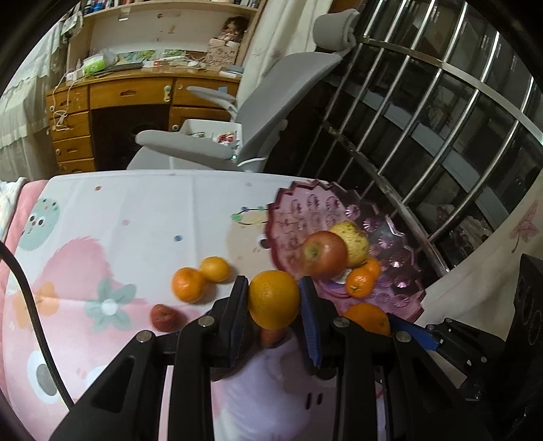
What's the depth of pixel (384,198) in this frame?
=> The depth is 49.5 centimeters.
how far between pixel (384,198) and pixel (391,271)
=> Roughly 25.7 centimeters.
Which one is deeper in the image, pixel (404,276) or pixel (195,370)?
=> The more distant is pixel (404,276).
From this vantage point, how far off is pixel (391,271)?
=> It's roughly 31.4 centimeters from the lens.
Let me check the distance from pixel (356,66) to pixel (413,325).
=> About 78.6 centimeters apart.
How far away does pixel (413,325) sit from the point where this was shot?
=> Roughly 12.4 centimeters.
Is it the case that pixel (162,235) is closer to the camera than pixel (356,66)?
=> yes
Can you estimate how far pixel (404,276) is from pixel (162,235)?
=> About 38.3 centimeters apart.
